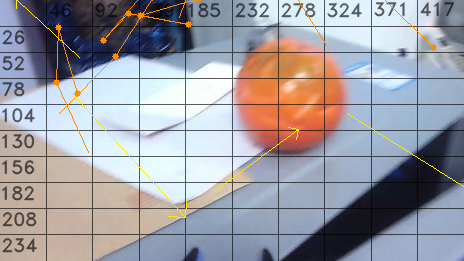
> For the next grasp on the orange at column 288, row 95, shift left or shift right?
Right.
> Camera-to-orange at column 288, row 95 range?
9.0 in.
